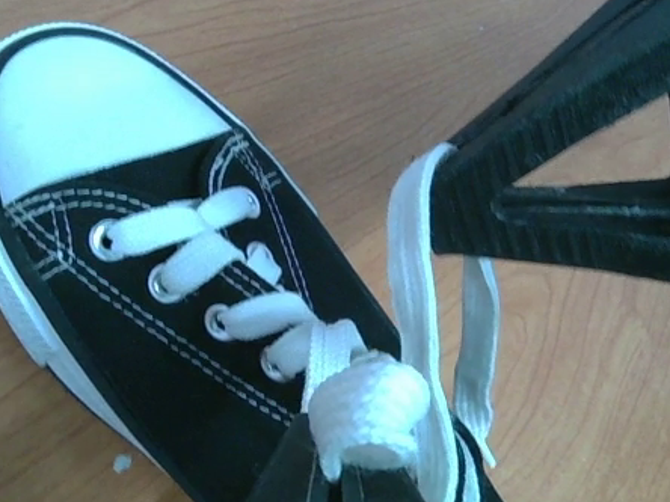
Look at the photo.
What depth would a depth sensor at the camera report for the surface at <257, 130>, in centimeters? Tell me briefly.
Its depth is about 22.7cm.
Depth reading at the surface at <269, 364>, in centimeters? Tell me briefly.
14.1cm from the camera.
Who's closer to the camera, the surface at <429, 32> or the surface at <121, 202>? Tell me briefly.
The surface at <121, 202>.
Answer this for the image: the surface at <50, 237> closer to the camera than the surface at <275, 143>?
yes
